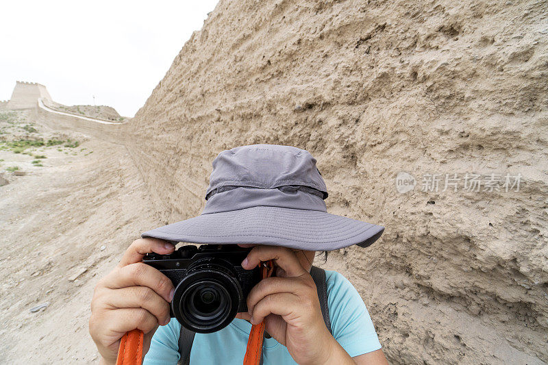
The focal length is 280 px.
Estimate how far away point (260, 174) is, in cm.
40.2
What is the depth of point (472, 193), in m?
0.44
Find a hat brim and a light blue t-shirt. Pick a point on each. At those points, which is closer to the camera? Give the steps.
Hat brim: at (272, 229), depth ≈ 31.6 cm
Light blue t-shirt: at (275, 353), depth ≈ 43.1 cm
Comparison: 31.6 < 43.1
Closer to the camera: hat brim
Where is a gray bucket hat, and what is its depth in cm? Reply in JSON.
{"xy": [268, 204], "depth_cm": 37.1}
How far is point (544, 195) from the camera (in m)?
0.38
